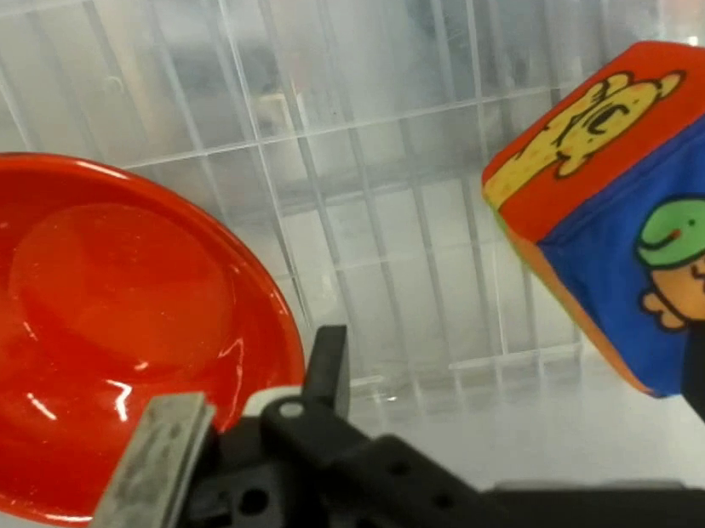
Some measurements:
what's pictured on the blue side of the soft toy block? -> a cartoon face in a green hat
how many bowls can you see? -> there is one bowl.
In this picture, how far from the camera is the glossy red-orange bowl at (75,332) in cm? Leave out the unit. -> 28.4
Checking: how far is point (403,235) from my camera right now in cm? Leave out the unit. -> 25.8
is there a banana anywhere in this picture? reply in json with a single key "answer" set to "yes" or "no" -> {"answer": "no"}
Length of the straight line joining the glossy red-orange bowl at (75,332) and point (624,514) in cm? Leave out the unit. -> 25.4
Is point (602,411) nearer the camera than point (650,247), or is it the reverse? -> point (650,247)
